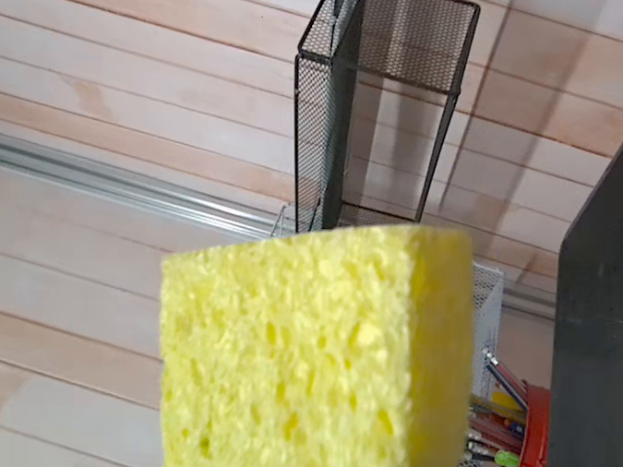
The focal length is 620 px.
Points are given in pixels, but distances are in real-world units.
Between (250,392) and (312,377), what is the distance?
0.058 ft

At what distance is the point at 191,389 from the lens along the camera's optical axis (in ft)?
0.441

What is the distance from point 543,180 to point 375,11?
28.6cm

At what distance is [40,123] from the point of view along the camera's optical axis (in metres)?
0.978

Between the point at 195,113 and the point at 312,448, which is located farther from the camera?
the point at 195,113

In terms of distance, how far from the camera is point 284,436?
109mm

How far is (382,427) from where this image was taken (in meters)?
0.092

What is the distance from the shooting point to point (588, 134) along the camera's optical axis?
2.093 ft

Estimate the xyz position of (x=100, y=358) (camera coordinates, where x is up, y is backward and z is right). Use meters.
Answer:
(-0.148, -0.866, -0.269)

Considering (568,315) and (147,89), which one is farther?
(147,89)

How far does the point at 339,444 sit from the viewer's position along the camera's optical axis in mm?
99

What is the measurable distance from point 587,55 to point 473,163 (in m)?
0.202

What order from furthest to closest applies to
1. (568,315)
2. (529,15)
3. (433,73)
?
(433,73)
(529,15)
(568,315)

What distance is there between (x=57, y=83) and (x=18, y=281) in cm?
26.3

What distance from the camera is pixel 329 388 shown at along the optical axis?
10.1 centimetres

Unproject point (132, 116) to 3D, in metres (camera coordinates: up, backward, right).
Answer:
(0.154, -0.890, -0.243)

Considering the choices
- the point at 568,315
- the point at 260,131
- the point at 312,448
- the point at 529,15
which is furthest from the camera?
the point at 260,131

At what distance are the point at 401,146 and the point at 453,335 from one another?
0.686 meters

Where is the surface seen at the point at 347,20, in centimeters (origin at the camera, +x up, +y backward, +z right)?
(17.4, -52.8, 3.3)

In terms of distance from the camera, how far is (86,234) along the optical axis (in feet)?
3.158

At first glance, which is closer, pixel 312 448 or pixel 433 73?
pixel 312 448

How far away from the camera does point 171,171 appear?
952 mm

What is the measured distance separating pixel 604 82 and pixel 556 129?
79 mm
